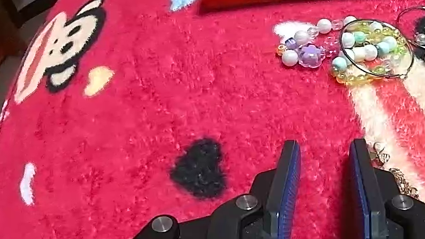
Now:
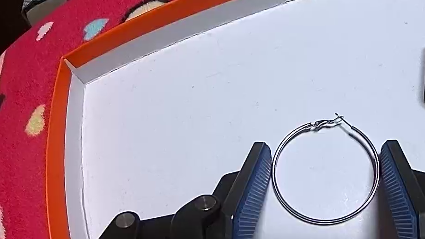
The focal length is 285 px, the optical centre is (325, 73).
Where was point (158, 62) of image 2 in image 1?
out of view
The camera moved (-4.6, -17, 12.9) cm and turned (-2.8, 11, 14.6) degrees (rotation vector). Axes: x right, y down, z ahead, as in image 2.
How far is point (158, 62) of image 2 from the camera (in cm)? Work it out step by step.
In image 1: out of view, so can't triangulate
Estimated depth: about 16.3 cm
